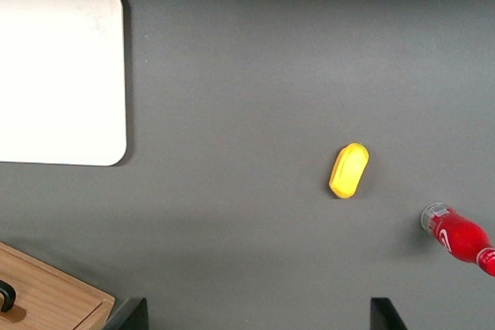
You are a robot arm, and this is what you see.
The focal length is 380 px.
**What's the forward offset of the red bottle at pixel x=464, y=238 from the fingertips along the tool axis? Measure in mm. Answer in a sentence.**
The along-axis distance from the fingertips to the red bottle at pixel x=464, y=238 works out to 304 millimeters.

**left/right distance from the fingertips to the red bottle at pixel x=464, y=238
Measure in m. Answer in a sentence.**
The left/right gap between the gripper fingers and the red bottle at pixel x=464, y=238 measures 0.238 meters to the right.

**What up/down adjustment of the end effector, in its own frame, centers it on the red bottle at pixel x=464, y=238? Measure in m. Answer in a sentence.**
For the arm to point straight at the red bottle at pixel x=464, y=238, its up/down shift in the gripper's frame is 0.063 meters down.

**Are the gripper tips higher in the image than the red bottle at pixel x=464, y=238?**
No.

